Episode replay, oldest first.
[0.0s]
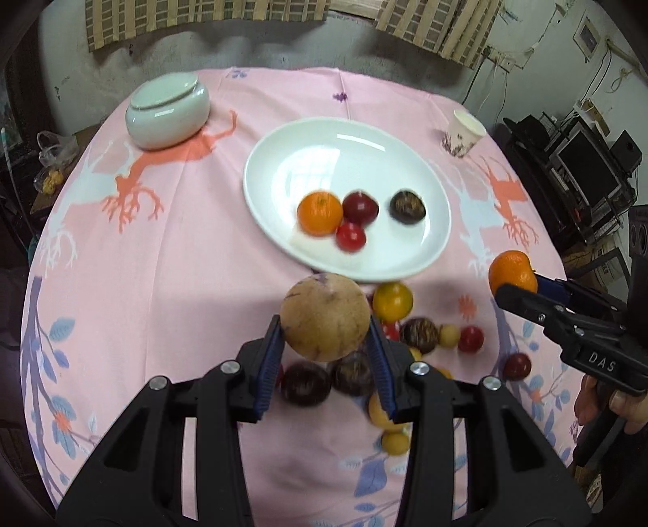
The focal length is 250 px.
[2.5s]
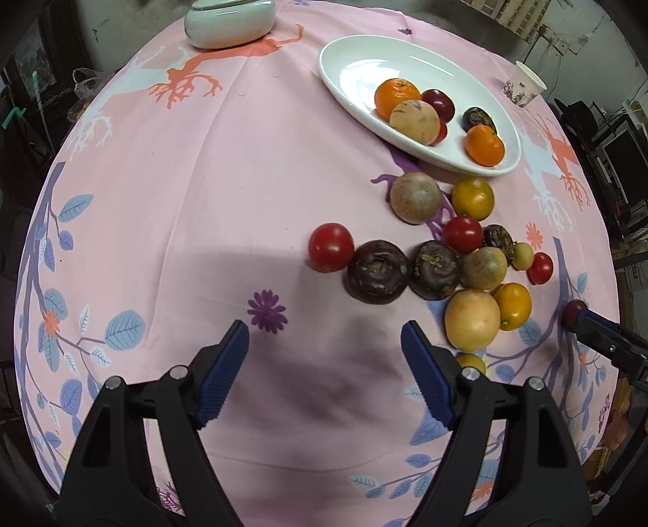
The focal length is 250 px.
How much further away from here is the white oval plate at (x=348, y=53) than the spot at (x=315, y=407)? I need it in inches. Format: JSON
{"result_in": 3.6}
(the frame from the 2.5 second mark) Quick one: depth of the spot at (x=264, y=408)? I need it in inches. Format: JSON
{"result_in": 5.2}
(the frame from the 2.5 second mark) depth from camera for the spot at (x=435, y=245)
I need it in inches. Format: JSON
{"result_in": 6.5}
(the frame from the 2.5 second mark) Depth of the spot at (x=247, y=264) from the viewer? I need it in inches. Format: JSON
{"result_in": 6.3}
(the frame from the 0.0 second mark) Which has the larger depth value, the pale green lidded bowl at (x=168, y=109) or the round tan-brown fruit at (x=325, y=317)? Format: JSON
{"result": "pale green lidded bowl"}
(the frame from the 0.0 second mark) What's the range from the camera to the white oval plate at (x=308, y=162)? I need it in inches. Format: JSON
{"result_in": 12.2}
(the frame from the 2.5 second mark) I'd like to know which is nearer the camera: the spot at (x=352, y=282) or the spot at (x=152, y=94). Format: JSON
{"result": "spot at (x=352, y=282)"}
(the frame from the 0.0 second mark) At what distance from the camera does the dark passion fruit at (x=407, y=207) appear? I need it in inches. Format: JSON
{"result_in": 10.9}
